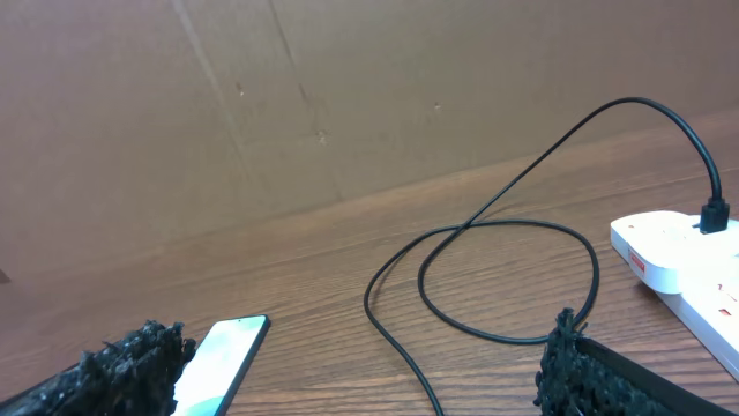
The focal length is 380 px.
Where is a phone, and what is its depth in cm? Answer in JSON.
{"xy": [209, 383], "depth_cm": 35.4}
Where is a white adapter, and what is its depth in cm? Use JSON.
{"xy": [684, 260], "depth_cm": 25.1}
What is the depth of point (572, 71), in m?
0.530
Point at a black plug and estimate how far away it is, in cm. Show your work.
Pixel: (714, 212)
Endpoints: (712, 231), (716, 199)
Span in pixels = √((716 - 712)² + (231 - 199)²) = 32 px
Physical span ≈ 2.2 cm
Depth = focal length × physical span / span in pixels = 380 × 2.2 / 32 = 26.1 cm
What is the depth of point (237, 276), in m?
0.539
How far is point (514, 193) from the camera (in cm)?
49.9
